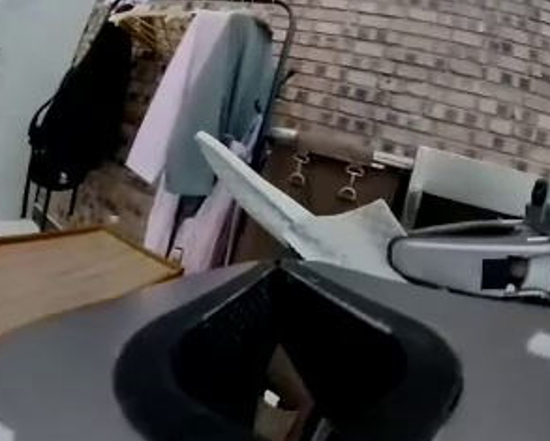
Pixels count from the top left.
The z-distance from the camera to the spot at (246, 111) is 33.2 inches.
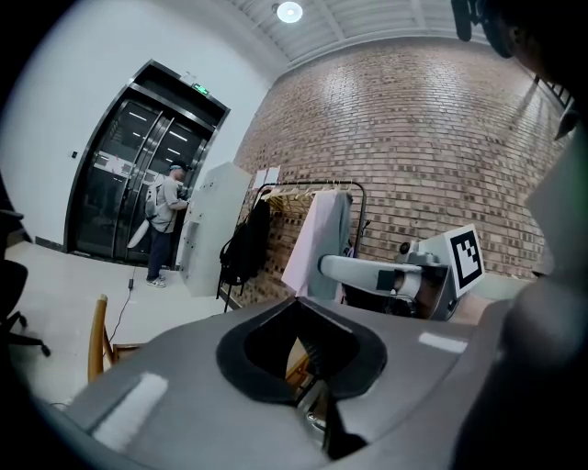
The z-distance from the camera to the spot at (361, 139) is 41.9 inches.
